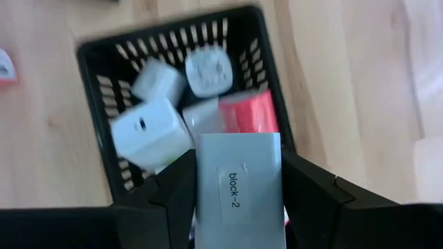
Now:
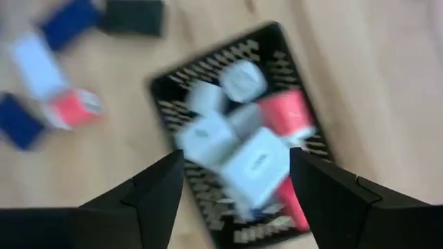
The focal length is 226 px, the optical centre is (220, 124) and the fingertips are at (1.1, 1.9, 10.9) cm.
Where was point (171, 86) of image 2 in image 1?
[117, 59]
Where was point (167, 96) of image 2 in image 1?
[110, 72]
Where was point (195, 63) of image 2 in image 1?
[153, 36]
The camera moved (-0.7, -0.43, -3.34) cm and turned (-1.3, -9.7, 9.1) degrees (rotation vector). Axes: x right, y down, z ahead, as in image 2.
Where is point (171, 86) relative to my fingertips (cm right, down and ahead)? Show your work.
In image 1: (117, 59)
Lens distortion: small
Without the rotation = (117, 59) rotated by (1.3, 9.7, -9.1) degrees = (151, 71)
Shift in x = 151 - 171 = -20 px
Pixels from centre = 151 - 220 = -69 px
Depth = (focal length · move right - pixels from centre · move ahead) / shift = (226 · (-0.7) - (-69) · (-3.34)) / (-20) = (-158.2 - 230.46) / (-20) = -388.66 / (-20) = 19.4 cm
Right of the camera = (x - centre x) · depth / focal length = (171 - 220) · 19.4 / 226 = -4.2 cm
Down from the camera = (y - centre y) · depth / focal length = (86 - 124) · 19.4 / 226 = -3.3 cm
Offset = (right, down, depth) - fingertips = (-4.2, -3.3, 19.4) - (1.1, 1.9, 10.9) = (-5.3, -5.2, 8.5) cm
Between the fingers? no
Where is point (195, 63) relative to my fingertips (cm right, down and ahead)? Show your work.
In image 1: (153, 36)
Lens distortion: small
Without the rotation = (153, 36) rotated by (1.3, 9.7, -9.1) degrees = (180, 42)
Shift in y = 42 - 63 = -21 px
Pixels from centre = 42 - 124 = -82 px
Depth = (focal length · move down - pixels from centre · move ahead) / shift = (226 · (-0.43) - (-82) · (-3.34)) / (-21) = (-97.18 - 273.88) / (-21) = -371.06 / (-21) = 17.7 cm
Right of the camera = (x - centre x) · depth / focal length = (195 - 220) · 17.7 / 226 = -2.0 cm
Down from the camera = (y - centre y) · depth / focal length = (63 - 124) · 17.7 / 226 = -4.8 cm
Offset = (right, down, depth) - fingertips = (-2.0, -4.8, 17.7) - (1.1, 1.9, 10.9) = (-3.1, -6.7, 6.8) cm
Between the fingers? no
